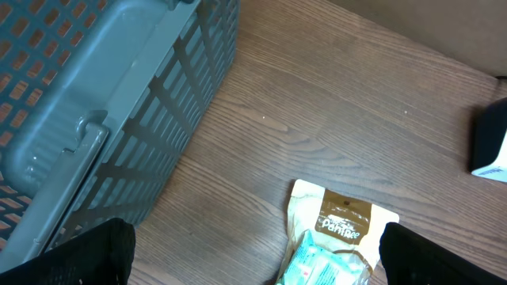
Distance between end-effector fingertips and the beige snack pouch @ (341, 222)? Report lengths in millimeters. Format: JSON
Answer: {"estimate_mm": 296}
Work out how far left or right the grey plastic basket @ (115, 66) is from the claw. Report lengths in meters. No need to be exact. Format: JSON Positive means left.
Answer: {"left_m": 0.23}
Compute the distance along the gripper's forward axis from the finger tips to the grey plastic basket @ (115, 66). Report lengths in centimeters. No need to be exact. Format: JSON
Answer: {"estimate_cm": 37}
